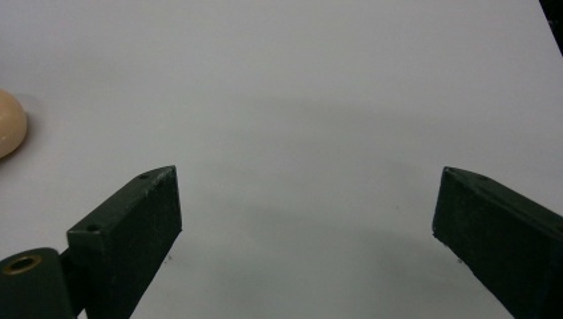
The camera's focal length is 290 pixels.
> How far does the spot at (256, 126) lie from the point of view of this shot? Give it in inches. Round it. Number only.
6
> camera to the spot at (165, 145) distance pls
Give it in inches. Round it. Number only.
6
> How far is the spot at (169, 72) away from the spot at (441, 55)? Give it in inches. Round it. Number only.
7
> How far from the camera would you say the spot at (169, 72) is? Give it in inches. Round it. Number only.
7
